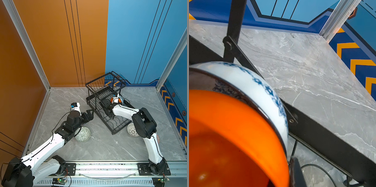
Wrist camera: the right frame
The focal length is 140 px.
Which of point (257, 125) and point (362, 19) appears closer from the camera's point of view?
point (257, 125)

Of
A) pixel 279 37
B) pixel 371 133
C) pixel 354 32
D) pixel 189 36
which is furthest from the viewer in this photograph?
pixel 354 32

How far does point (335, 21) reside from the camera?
505mm

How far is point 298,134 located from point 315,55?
27.5 cm

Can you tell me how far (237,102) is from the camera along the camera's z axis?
7.7cm

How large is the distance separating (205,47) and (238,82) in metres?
0.101

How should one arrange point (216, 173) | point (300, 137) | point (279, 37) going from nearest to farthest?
point (216, 173) < point (300, 137) < point (279, 37)

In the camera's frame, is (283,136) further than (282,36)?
No

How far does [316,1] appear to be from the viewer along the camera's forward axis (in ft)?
1.398

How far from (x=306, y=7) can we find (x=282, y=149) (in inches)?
17.88

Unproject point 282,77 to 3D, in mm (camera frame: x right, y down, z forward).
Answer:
(-1, -33, 292)

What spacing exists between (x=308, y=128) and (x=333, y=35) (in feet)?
1.590

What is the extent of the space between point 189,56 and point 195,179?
0.133 m

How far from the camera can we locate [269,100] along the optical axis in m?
0.097

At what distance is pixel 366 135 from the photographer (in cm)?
30.6

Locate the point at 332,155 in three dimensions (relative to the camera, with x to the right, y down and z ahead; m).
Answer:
(0.069, 0.078, 0.191)

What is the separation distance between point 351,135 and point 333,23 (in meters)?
0.406

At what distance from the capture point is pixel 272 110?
94mm

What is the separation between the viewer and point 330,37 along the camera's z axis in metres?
0.550

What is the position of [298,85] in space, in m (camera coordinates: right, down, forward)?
(0.036, -0.016, 0.299)

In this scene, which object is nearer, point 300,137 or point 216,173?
point 216,173

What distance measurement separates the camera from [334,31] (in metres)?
0.532

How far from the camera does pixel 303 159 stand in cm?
21.2
